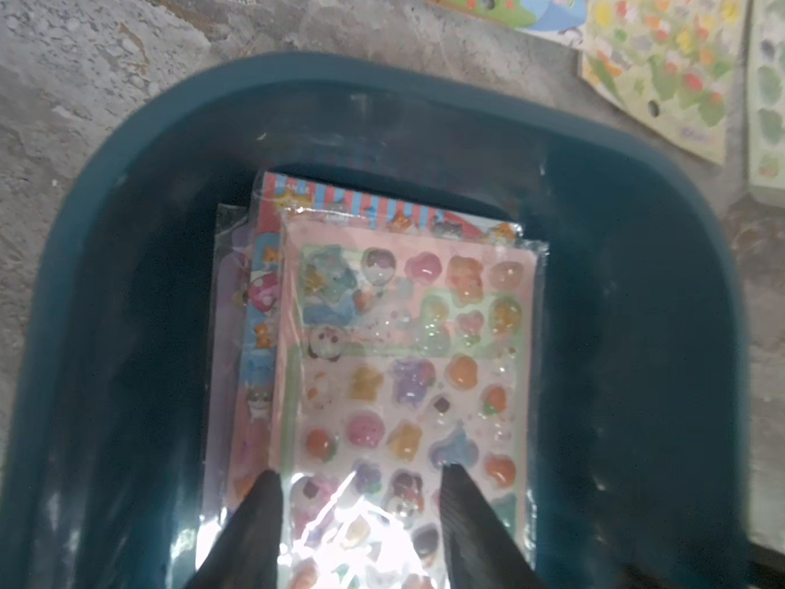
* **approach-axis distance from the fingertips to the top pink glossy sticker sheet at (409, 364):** 3.1 cm
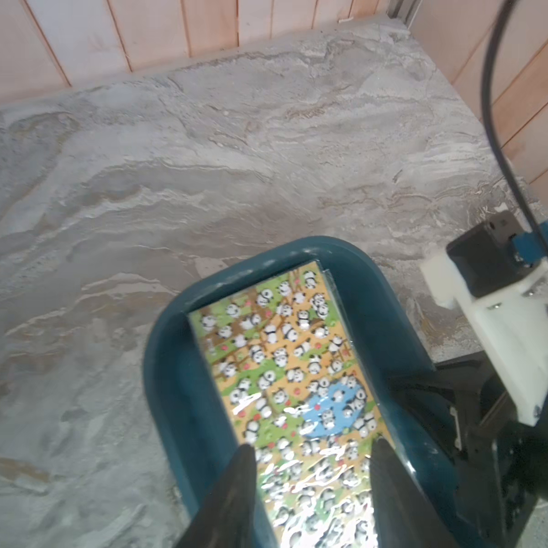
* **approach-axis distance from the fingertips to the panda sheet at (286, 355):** 10.0 cm
